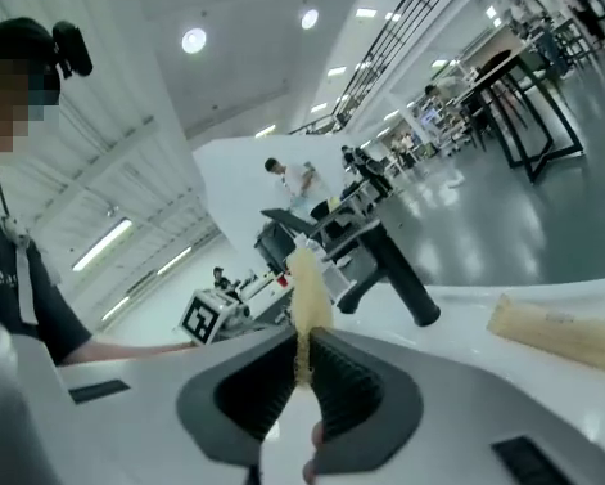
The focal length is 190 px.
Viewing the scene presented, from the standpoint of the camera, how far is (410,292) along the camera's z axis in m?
0.254

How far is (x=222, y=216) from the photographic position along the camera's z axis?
3.209 meters

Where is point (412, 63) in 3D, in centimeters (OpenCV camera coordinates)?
(281.1, -450.7, 338.2)

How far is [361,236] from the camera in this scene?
256 mm

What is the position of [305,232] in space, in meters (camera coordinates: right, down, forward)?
(0.018, -0.073, 1.377)

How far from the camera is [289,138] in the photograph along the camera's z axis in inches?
171.02

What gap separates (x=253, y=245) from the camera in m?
3.317

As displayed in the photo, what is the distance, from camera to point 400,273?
25.0 centimetres

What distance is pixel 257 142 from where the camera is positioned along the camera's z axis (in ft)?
12.962

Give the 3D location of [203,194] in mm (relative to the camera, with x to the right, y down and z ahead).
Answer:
(-1764, -834, 3183)

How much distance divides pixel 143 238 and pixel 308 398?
4.124 meters

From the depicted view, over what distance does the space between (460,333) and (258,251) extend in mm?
3263

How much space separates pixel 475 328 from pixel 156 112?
2.333 m

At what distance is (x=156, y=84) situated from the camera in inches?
41.73

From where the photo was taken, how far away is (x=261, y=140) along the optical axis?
3998 millimetres

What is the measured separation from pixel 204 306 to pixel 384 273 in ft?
0.853

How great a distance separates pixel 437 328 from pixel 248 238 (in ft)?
10.767

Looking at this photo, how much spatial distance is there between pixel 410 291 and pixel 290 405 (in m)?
0.320
